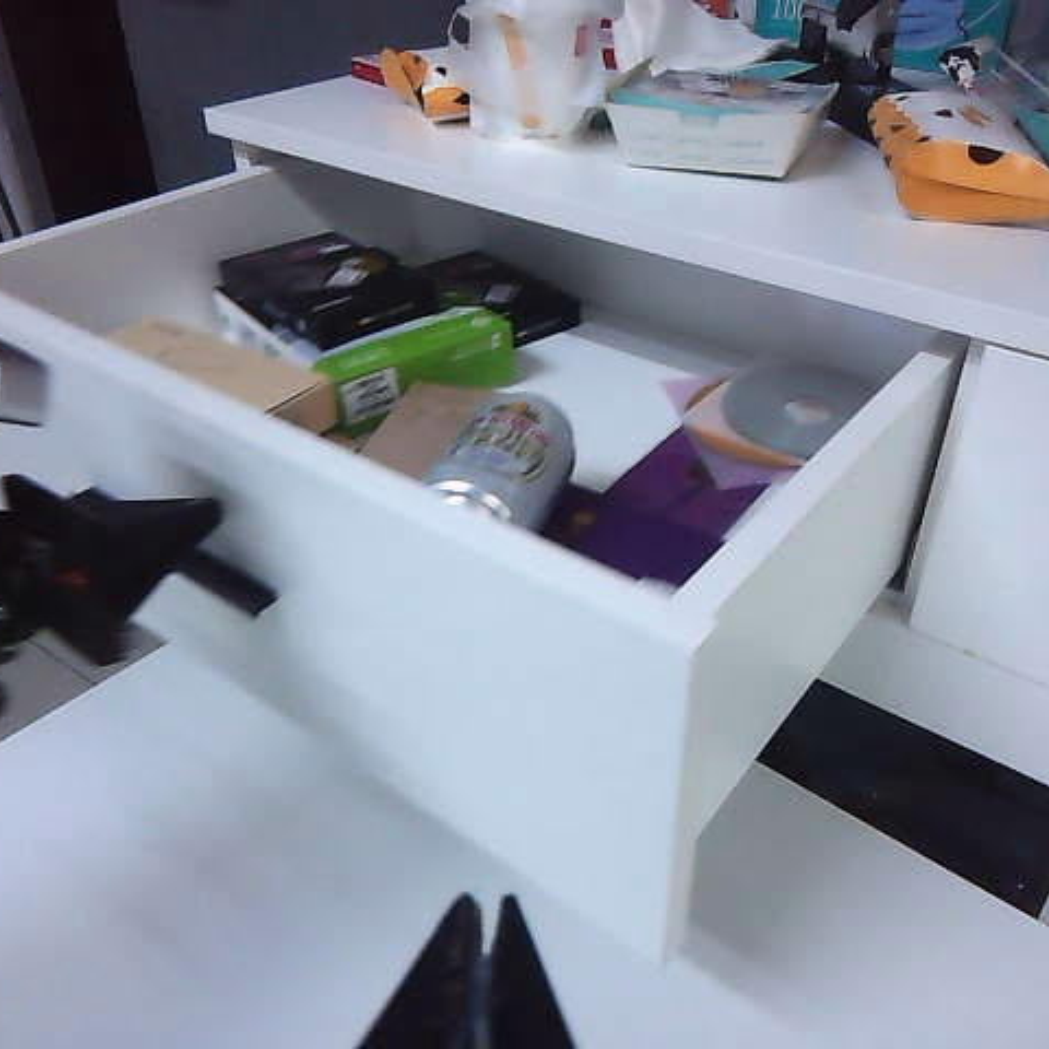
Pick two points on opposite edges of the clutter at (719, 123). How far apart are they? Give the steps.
True size ≈ 13.0 cm
Edges: (607, 113), (814, 132)
Size in the image = √((814 - 607)² + (132 - 113)²) = 208 px
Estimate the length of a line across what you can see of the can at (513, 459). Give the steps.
True size ≈ 6.5 cm
Edges: (462, 432), (563, 485)
Size in the image = √((563 - 462)² + (485 - 432)²) = 114 px
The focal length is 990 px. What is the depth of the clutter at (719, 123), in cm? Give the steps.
Distance from the camera = focal length · true size / size in the image = 990 · 13.0 / 208 = 61.9 cm
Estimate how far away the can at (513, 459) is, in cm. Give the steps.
Distance from the camera = focal length · true size / size in the image = 990 · 6.5 / 114 = 56.4 cm
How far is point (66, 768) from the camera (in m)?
0.66
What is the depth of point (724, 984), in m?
0.54
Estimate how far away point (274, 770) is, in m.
0.66
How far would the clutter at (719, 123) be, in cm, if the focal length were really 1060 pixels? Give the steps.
Distance from the camera = focal length · true size / size in the image = 1060 · 13.0 / 208 = 66.2 cm
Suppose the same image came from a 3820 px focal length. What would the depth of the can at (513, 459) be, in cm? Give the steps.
Distance from the camera = focal length · true size / size in the image = 3820 · 6.5 / 114 = 217.8 cm
